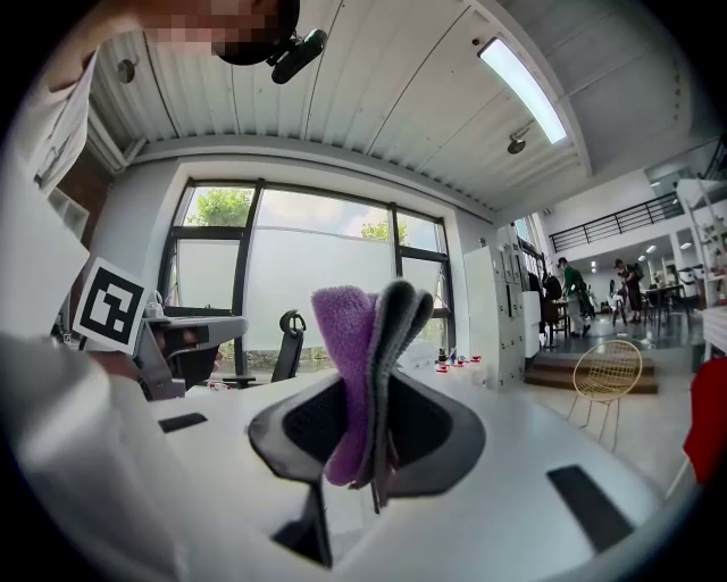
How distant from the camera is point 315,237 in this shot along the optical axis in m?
1.85

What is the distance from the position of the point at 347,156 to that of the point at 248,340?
2201 millimetres

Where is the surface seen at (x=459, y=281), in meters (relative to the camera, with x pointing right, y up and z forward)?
(1.325, 0.064, 2.267)

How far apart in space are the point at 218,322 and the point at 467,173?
287.2 centimetres

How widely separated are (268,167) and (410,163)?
1690 mm

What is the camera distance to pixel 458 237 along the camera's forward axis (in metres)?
2.31

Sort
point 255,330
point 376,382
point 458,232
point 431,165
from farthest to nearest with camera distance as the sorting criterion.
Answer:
point 458,232, point 431,165, point 255,330, point 376,382

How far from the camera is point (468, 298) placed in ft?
6.90

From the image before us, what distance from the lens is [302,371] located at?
161.9 centimetres

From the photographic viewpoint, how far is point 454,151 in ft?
5.30

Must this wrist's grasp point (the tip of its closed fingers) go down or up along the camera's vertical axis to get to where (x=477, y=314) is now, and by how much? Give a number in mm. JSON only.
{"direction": "down", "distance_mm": 309}

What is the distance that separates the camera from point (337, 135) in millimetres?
1491

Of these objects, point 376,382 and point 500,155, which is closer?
point 376,382

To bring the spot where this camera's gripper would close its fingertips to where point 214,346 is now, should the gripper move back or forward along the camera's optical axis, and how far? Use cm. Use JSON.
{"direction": "forward", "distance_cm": 4.3}

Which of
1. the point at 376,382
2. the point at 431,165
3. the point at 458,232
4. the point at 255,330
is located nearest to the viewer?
the point at 376,382

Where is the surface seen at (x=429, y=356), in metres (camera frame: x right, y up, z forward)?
(0.526, -0.581, 1.312)

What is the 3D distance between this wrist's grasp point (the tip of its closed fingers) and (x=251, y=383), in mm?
1475

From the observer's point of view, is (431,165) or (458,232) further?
(458,232)

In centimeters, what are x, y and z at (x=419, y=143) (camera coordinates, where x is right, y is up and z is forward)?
(60.5, 160.6, 157.2)

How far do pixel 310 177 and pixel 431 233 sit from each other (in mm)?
1951

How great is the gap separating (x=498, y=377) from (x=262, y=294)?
2.72m

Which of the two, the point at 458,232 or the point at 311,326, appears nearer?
the point at 311,326

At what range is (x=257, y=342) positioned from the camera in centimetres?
145.5

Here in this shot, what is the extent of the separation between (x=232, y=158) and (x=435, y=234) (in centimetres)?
294.0

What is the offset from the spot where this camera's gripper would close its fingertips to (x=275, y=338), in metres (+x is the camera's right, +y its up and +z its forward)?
(-0.878, -0.458, 1.423)

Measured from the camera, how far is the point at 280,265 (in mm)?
1664

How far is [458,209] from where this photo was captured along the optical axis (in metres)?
2.44
